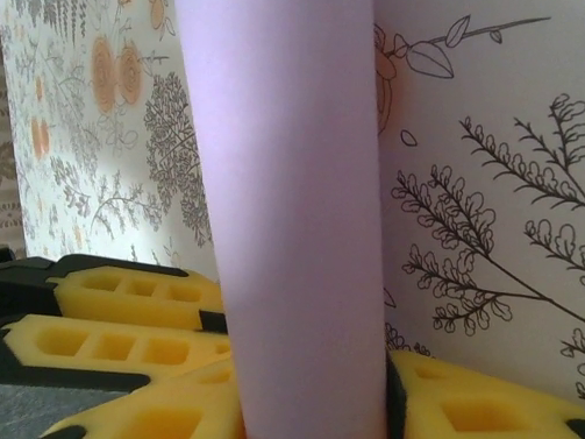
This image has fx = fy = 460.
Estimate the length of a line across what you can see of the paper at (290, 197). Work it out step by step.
Physical span ≈ 2.4 cm
Edge pixels: (209, 201), (378, 194)
Apparent span = sqrt((378 - 209)^2 + (201 - 194)^2) = 169 px
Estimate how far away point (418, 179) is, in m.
0.095
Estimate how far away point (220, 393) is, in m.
0.072
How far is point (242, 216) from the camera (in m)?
0.061
